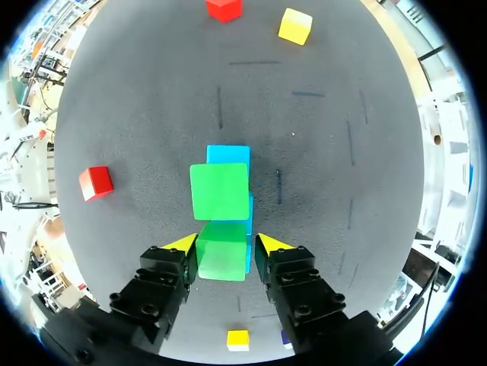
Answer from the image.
If the arm picks up objects in order from the left of the image to the right, which does it grab first, the green cube near (218, 184) or the red cube near (95, 182)?
The red cube.
If the green cube near (218, 184) were packed so it is in the same image column as the red cube near (95, 182), would that mean pushing it left?
Yes.
If an editor dragged the two together until they overlapped, respecting occlusion by depth, which of the red cube near (95, 182) or the green cube near (218, 184) would stay fully visible?
The green cube.
